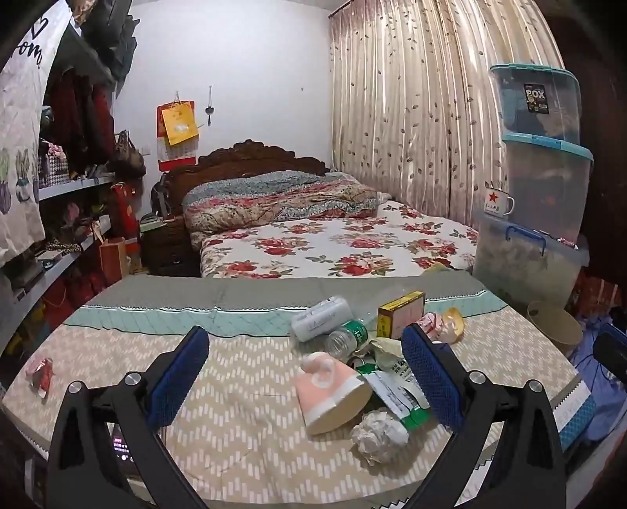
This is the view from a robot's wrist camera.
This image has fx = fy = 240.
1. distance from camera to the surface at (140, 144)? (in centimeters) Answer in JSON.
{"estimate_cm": 163.3}
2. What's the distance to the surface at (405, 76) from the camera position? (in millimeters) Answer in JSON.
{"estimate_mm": 1324}
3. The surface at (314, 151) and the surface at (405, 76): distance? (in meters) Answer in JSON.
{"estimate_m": 1.313}
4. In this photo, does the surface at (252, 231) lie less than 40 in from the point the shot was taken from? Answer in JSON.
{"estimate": false}
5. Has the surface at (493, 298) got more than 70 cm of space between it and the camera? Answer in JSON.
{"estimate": false}
